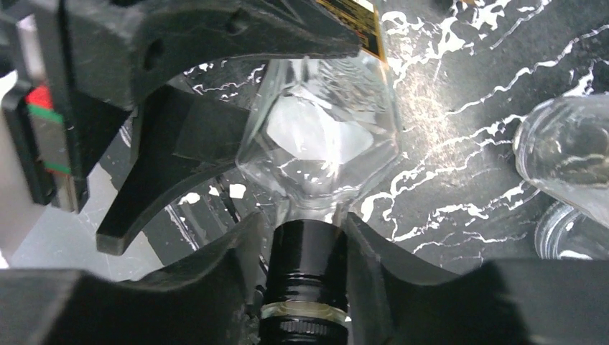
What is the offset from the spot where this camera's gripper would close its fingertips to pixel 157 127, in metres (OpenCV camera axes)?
(-0.075, -0.044, 0.011)

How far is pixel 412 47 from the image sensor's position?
0.927 feet

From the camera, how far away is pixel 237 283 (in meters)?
0.112

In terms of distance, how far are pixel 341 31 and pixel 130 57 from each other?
9.9cm

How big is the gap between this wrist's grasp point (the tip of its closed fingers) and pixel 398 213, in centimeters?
20.1

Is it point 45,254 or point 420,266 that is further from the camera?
point 45,254

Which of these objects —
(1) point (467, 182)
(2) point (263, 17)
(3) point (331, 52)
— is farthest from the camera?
(1) point (467, 182)

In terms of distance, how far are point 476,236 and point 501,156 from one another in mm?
84

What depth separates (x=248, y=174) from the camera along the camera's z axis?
150mm

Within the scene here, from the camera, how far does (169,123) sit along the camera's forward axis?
165 mm

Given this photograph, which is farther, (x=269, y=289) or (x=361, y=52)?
(x=361, y=52)

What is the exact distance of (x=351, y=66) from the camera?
0.139 meters

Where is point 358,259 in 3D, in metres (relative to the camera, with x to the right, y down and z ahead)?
(0.019, 0.030, 0.111)

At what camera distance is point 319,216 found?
0.124m

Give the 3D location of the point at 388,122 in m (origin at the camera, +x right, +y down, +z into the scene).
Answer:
(0.037, -0.023, 0.137)

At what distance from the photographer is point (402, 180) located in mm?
314

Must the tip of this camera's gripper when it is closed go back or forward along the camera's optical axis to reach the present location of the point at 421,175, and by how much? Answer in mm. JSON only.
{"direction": "forward", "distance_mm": 160}

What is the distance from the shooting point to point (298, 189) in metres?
0.128

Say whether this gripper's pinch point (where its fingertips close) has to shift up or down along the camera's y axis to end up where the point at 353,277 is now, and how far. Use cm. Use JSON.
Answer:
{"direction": "down", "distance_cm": 2.1}

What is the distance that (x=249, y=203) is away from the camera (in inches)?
14.13

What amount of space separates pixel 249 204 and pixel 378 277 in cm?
28.4

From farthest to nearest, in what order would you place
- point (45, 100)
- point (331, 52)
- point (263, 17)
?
point (331, 52) > point (263, 17) > point (45, 100)

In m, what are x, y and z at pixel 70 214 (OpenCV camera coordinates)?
(-0.307, 0.051, 0.402)

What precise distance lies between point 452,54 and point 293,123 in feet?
0.739

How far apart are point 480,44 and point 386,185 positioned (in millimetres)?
151

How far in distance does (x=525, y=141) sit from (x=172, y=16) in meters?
0.306

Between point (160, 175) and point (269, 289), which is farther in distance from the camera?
point (160, 175)
